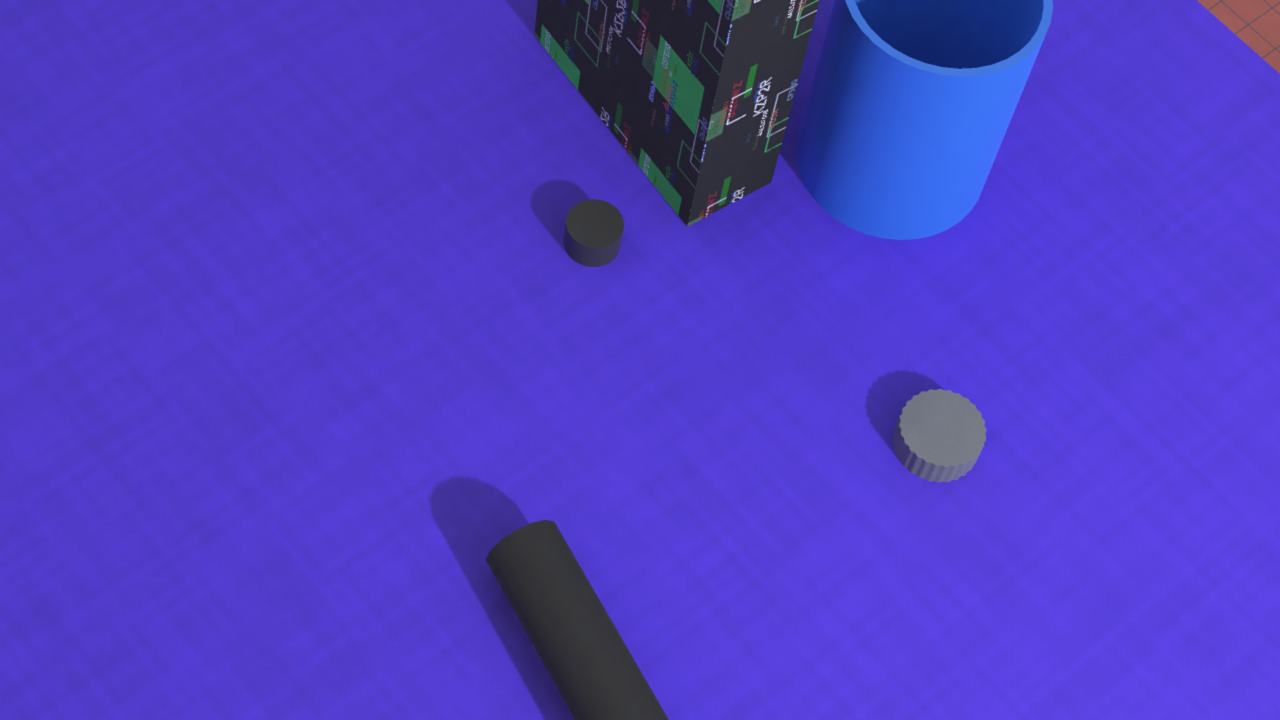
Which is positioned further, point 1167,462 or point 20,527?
point 1167,462

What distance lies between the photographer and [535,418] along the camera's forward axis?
2.419ft

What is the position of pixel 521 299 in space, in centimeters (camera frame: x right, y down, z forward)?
(-4.0, -2.0, 76.0)

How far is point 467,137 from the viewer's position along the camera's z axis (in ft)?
2.595

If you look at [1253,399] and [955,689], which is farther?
[1253,399]

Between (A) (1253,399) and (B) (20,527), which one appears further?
(A) (1253,399)

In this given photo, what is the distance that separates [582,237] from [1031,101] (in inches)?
7.22

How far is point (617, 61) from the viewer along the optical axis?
76.5 cm

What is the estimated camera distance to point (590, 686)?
0.667 metres

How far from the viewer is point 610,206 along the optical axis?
0.767 meters

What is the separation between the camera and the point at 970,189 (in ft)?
2.542

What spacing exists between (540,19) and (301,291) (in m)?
0.136

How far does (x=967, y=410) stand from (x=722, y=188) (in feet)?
0.375

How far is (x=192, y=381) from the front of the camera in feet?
2.399

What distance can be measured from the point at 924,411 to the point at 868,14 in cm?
14.2

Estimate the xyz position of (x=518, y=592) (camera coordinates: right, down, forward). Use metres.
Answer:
(-0.037, 0.071, 0.684)

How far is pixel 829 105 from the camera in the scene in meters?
0.753

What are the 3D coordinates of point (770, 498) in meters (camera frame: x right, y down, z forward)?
(0.043, 0.045, 0.731)

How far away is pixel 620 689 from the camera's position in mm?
665

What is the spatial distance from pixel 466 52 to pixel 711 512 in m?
0.200

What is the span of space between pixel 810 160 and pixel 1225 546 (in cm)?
19.2
